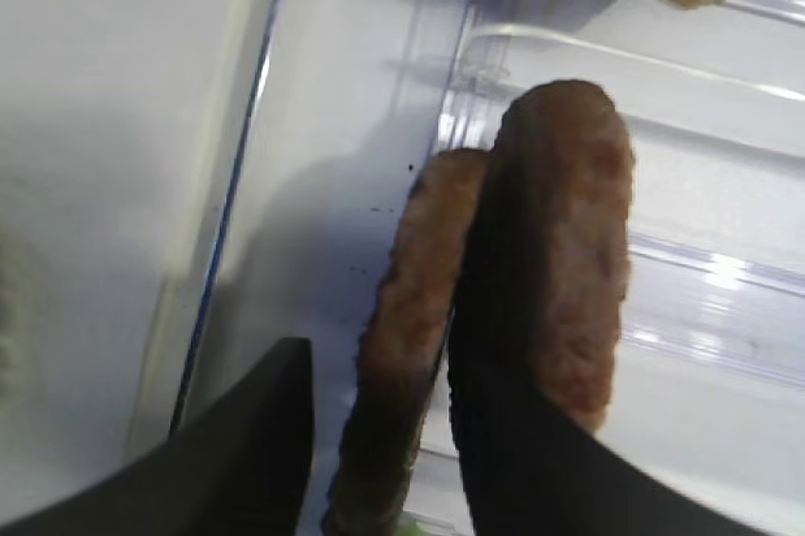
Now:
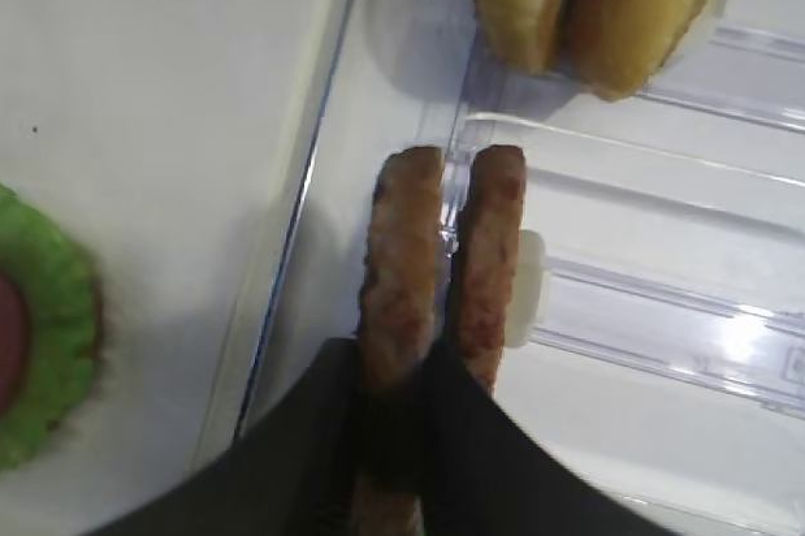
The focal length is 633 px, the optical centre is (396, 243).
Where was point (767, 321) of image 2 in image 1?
out of view
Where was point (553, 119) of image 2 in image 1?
[588, 29]
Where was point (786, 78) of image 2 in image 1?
out of view
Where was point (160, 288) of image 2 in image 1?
[64, 256]
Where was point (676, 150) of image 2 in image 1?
[750, 75]
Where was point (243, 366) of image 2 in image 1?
[180, 356]
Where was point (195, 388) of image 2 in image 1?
[119, 384]
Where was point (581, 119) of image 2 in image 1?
[623, 30]
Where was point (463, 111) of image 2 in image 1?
[470, 18]
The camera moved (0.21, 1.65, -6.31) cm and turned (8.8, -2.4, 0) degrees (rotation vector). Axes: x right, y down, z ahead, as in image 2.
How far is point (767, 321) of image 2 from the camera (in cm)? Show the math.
In image 1: out of view, so can't triangulate
Depth by eye: about 25.0 cm
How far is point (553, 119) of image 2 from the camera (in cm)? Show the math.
In image 1: (588, 29)
Lens distortion: small
Without the rotation = (588, 29) rotated by (-8.8, 2.4, 0) degrees = (609, 131)
Shift in x = 609 - 553 = 56 px
Pixels from centre = 609 - 396 = 213 px
Depth = (focal length * move right - pixels from centre * move ahead) / shift = (633 * 0.21 - 213 * (-6.31)) / 56 = (132.93 - (-1344.03)) / 56 = 1476.96 / 56 = 26.4 cm
